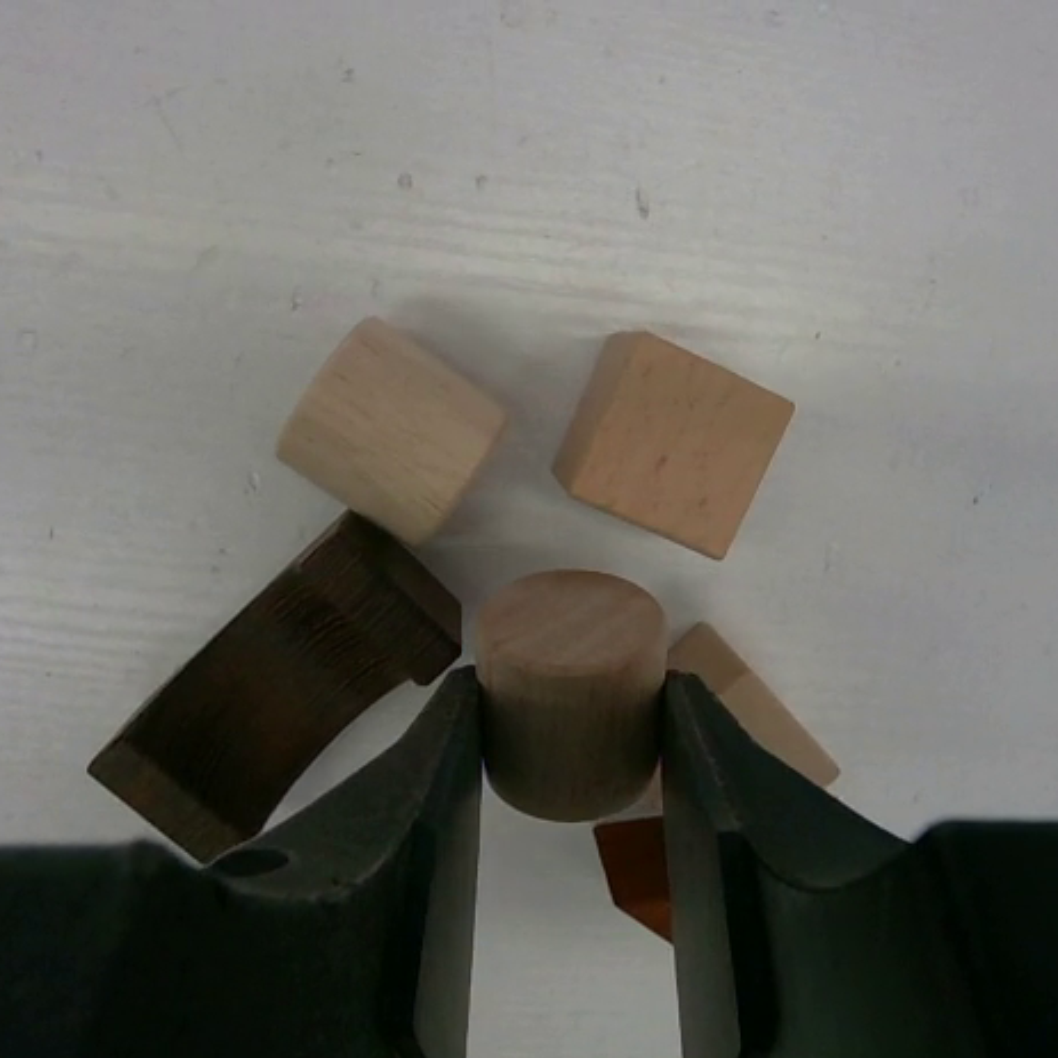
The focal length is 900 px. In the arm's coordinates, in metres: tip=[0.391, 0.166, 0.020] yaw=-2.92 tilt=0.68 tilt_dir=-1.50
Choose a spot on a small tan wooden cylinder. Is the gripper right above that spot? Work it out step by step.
Small tan wooden cylinder: at (567, 672)
Where the gripper would land: (581, 670)
Gap right in the image ~ -0.005 m
Gap up in the image ~ 0.007 m
Image right, in the arm's axes = (cos(yaw), sin(yaw)) = (cos(-2.92), sin(-2.92)) = (-0.976, -0.220)
Image up, in the arm's axes = (-sin(yaw), cos(yaw)) = (0.220, -0.976)
Move = gap right * image right + gap up * image up = -0.005 * (-0.976, -0.220) + 0.007 * (0.220, -0.976) = (0.006, -0.006) m
Goal = tip + move = (0.391, 0.166) + (0.006, -0.006) = (0.397, 0.160) m
Distance to move = sqrt(0.006**2 + (-0.006)**2) = 0.008 m
Lined up (within 0.02 m)? 0.008 < 0.02, so yes
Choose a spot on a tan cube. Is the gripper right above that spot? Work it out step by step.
Tan cube: at (675, 442)
Where the gripper would land: (581, 670)
Gap right in the image ~ 0.016 m
Gap up in the image ~ 0.037 m
Image right, in the arm's axes = (cos(yaw), sin(yaw)) = (cos(-2.92), sin(-2.92)) = (-0.976, -0.220)
Image up, in the arm's axes = (-sin(yaw), cos(yaw)) = (0.220, -0.976)
Move = gap right * image right + gap up * image up = 0.016 * (-0.976, -0.220) + 0.037 * (0.220, -0.976) = (-0.007, -0.040) m
Goal = tip + move = (0.391, 0.166) + (-0.007, -0.040) = (0.384, 0.126) m
Distance to move = sqrt((-0.007)**2 + (-0.040)**2) = 0.041 m
Lined up (within 0.02 m)? 0.041 >= 0.02, so no
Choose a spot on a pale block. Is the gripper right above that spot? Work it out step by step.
Pale block: at (391, 426)
Where the gripper would land: (581, 670)
Gap right in the image ~ -0.029 m
Gap up in the image ~ 0.039 m
Image right, in the arm's axes = (cos(yaw), sin(yaw)) = (cos(-2.92), sin(-2.92)) = (-0.976, -0.220)
Image up, in the arm's axes = (-sin(yaw), cos(yaw)) = (0.220, -0.976)
Move = gap right * image right + gap up * image up = -0.029 * (-0.976, -0.220) + 0.039 * (0.220, -0.976) = (0.037, -0.032) m
Goal = tip + move = (0.391, 0.166) + (0.037, -0.032) = (0.428, 0.134) m
Distance to move = sqrt(0.037**2 + (-0.032)**2) = 0.049 m
Lined up (within 0.02 m)? 0.049 >= 0.02, so no
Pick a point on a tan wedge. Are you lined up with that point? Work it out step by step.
Tan wedge: at (766, 716)
Where the gripper would land: (581, 670)
Gap right in the image ~ 0.038 m
Gap up in the image ~ -0.017 m
Image right, in the arm's axes = (cos(yaw), sin(yaw)) = (cos(-2.92), sin(-2.92)) = (-0.976, -0.220)
Image up, in the arm's axes = (-sin(yaw), cos(yaw)) = (0.220, -0.976)
Move = gap right * image right + gap up * image up = 0.038 * (-0.976, -0.220) + (-0.017) * (0.220, -0.976) = (-0.041, 0.008) m
Goal = tip + move = (0.391, 0.166) + (-0.041, 0.008) = (0.350, 0.174) m
Distance to move = sqrt((-0.041)**2 + 0.008**2) = 0.042 m
Lined up (within 0.02 m)? 0.042 >= 0.02, so no
